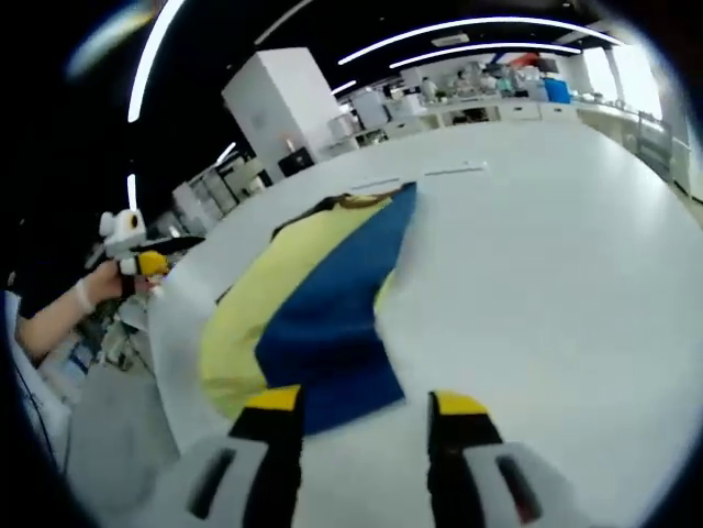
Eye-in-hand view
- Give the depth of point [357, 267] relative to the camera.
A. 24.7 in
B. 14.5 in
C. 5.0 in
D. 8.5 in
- D
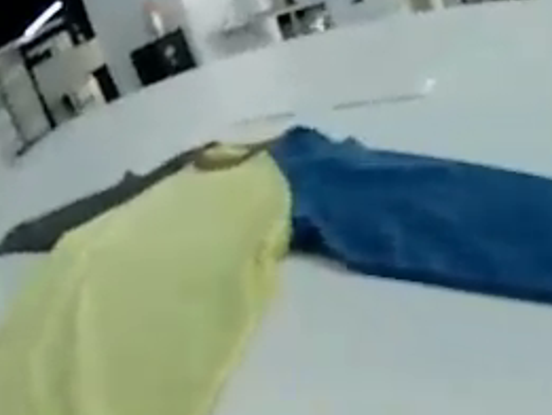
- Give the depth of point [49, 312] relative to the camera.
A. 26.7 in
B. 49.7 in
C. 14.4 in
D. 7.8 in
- C
